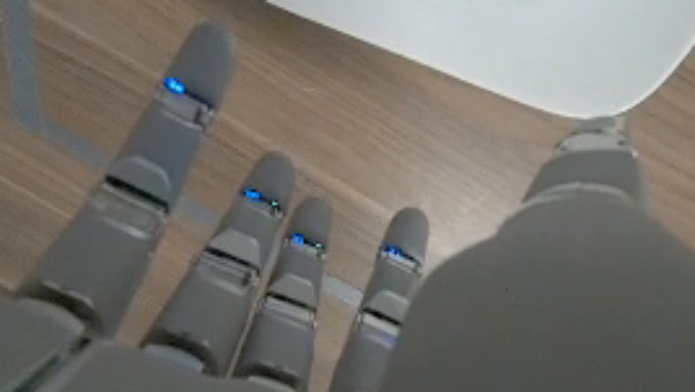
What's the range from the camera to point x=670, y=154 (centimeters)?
About 26.2 centimeters
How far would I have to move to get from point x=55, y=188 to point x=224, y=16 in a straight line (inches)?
About 8.9 inches
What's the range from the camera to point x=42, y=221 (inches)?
About 19.0 inches
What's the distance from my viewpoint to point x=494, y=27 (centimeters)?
About 23.9 centimeters
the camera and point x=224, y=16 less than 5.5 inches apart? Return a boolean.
False
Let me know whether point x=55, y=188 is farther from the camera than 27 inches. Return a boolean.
False
